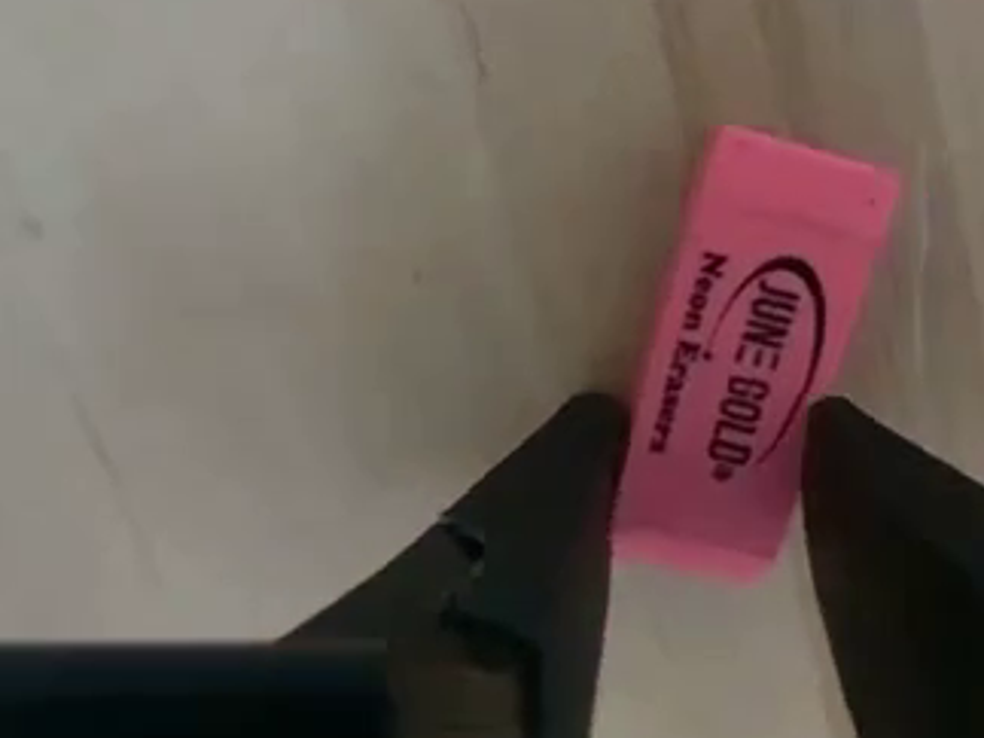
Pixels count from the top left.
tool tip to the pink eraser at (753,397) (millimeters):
22
